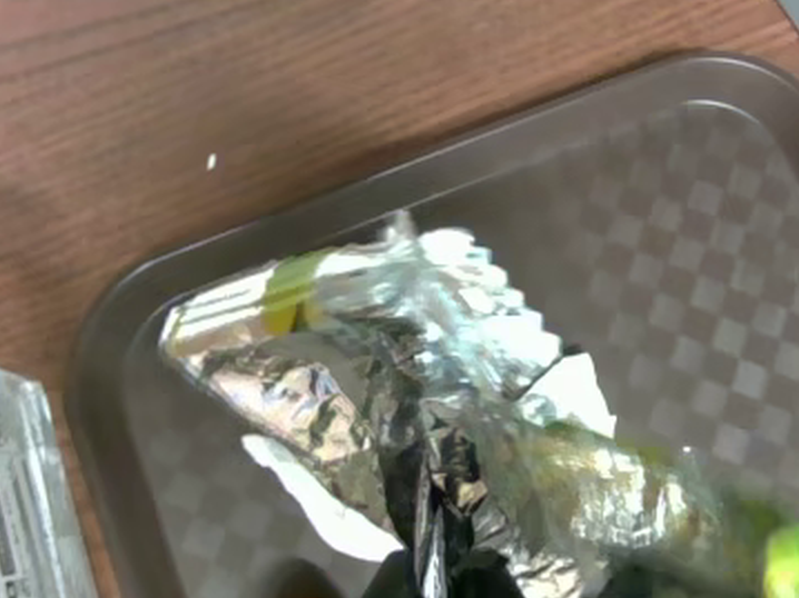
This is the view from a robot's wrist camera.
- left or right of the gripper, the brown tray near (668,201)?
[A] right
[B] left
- [A] right
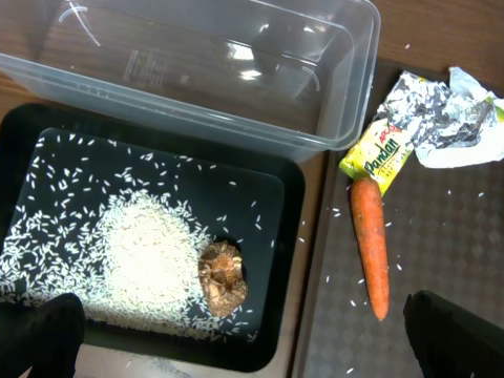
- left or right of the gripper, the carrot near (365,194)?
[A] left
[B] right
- [B] right
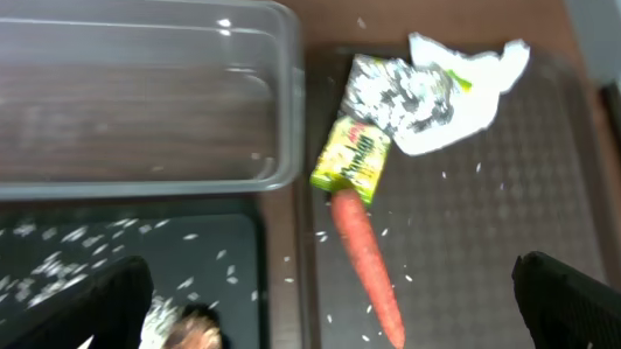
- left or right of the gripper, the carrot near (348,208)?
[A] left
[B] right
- [B] right
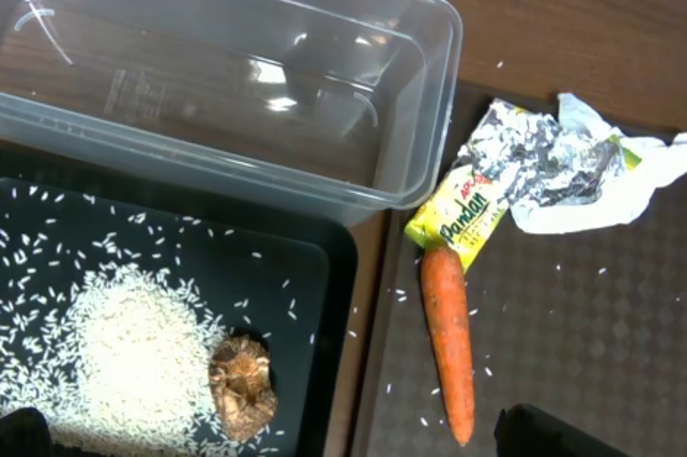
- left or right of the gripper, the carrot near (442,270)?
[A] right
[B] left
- [A] right
